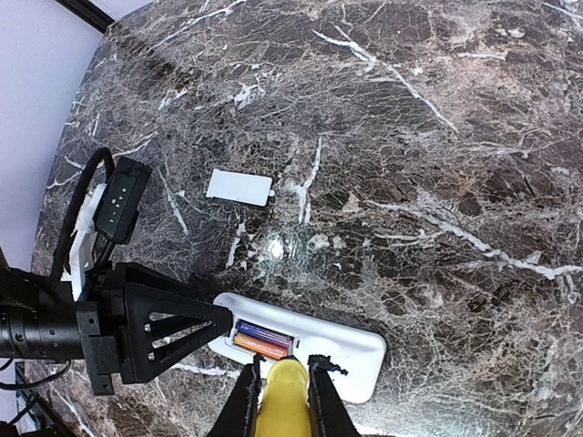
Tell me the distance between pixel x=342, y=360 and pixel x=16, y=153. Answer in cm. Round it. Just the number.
58

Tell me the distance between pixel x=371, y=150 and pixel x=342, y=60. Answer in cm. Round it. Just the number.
9

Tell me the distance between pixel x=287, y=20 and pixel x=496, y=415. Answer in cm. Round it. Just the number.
40

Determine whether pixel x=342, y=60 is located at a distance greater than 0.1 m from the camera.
Yes.

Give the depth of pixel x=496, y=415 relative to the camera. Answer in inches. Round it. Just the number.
6

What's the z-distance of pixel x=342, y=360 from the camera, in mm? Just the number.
184

